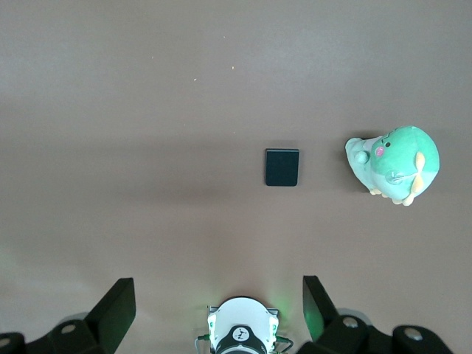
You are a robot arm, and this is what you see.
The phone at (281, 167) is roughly 73 mm across.
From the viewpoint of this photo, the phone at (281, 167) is 630 mm away.
